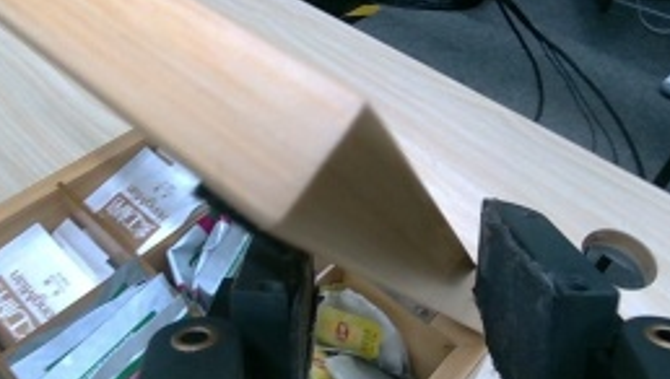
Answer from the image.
What's the distance between the spot at x=37, y=144 and the spot at x=570, y=136 in m?
1.29 m
Is the spot at x=398, y=307 farther from the camera than the spot at x=533, y=55, or is it the other way around?
The spot at x=533, y=55
Which has more distance from the camera: the spot at x=585, y=234 or the spot at x=507, y=63?
The spot at x=507, y=63
Distance, the spot at x=479, y=9 to the spot at x=533, y=55 in m?
0.28 m
